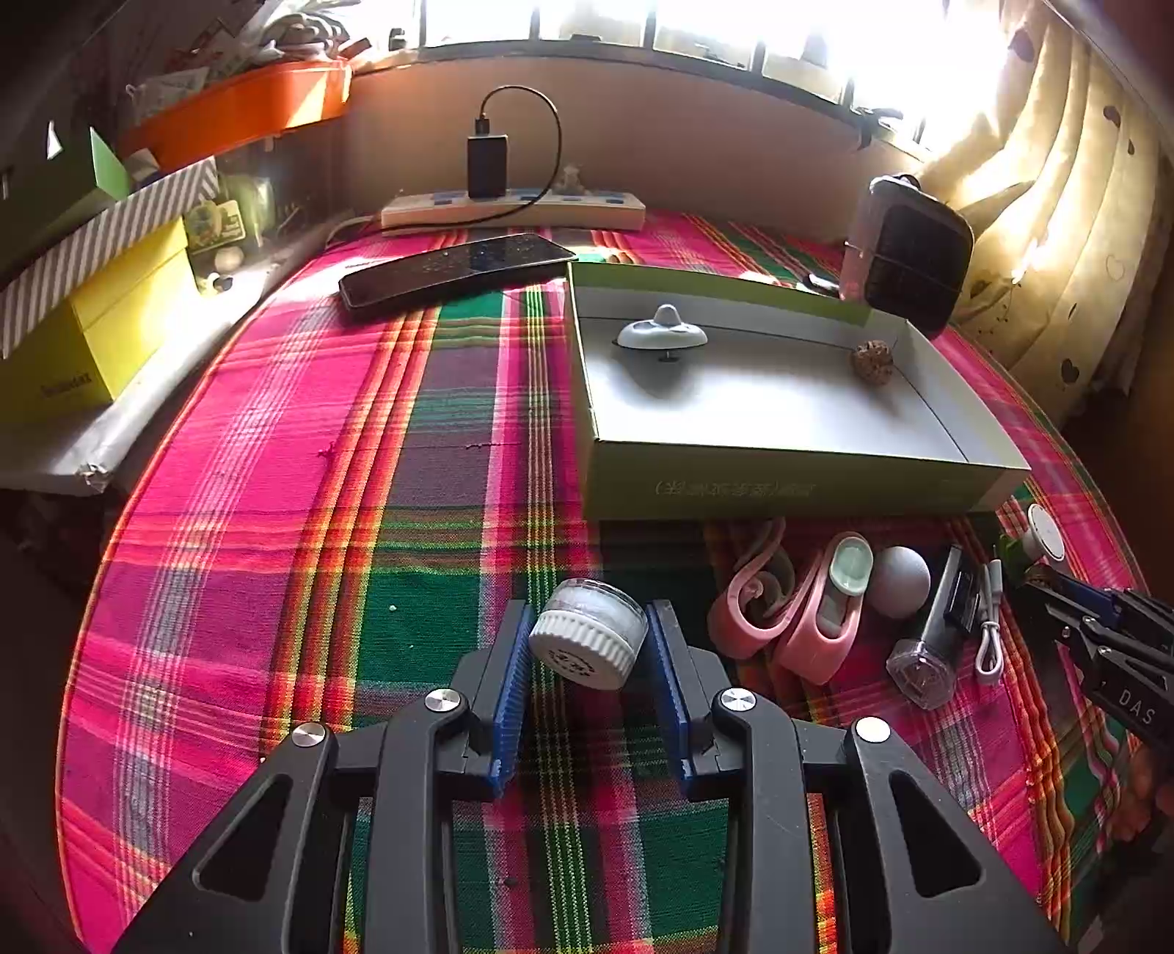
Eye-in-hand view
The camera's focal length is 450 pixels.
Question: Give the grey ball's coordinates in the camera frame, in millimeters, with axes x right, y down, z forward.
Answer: [104, 28, 123]

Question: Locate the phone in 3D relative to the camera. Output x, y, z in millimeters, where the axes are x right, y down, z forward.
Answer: [-83, -144, 254]

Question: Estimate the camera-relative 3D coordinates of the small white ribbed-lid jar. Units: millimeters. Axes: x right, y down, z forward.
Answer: [1, 30, 99]

